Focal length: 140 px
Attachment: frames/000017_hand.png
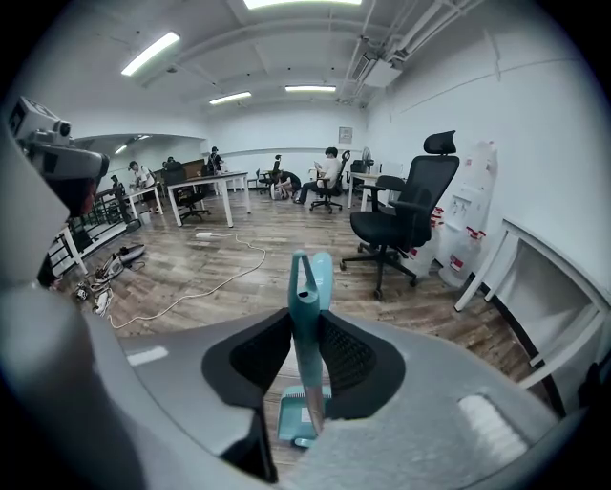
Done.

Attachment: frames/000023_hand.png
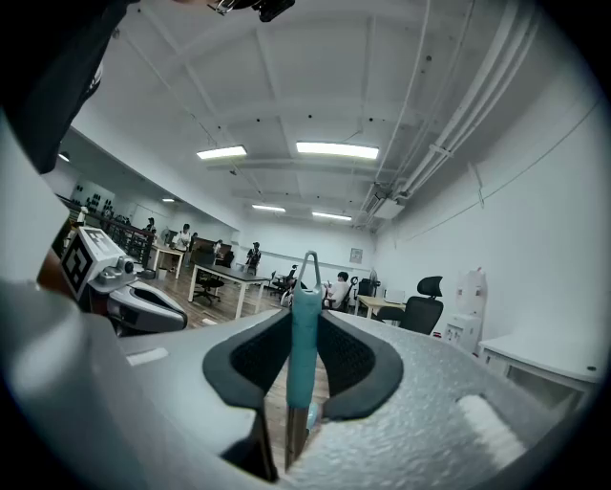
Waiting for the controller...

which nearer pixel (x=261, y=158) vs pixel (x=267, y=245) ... pixel (x=261, y=158)
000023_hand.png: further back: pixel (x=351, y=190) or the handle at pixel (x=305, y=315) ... pixel (x=351, y=190)
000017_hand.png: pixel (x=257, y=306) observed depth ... 0.88 m
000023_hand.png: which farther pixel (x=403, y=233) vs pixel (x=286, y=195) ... pixel (x=286, y=195)
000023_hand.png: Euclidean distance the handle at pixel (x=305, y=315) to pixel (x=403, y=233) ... 3.73 m
